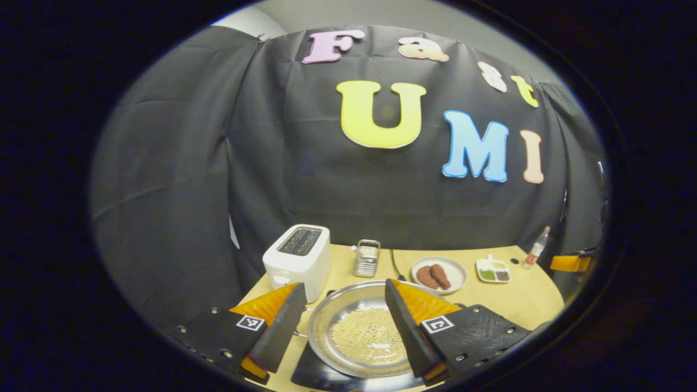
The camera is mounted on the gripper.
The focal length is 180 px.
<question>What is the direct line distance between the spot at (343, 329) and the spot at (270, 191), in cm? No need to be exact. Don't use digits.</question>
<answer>sixty-four centimetres</answer>
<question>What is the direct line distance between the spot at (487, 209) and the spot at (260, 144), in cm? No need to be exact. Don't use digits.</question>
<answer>one hundred five centimetres</answer>
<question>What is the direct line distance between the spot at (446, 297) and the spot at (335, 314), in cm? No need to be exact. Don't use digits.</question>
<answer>thirty-five centimetres</answer>
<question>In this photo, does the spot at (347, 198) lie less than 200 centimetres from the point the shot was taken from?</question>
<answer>yes</answer>
